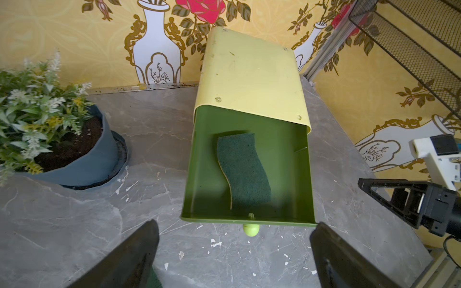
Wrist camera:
Query: To head to the sponge, should the small round green knob move down or up in the image?
Result: up
Query: Does 8 inches of forward motion undershoot the small round green knob, in terms of where the gripper's fingertips end up? Return a boolean.
Result: false
Query: Determine whether the sponge lies to the right or left of the gripper in image coordinates.
Result: right
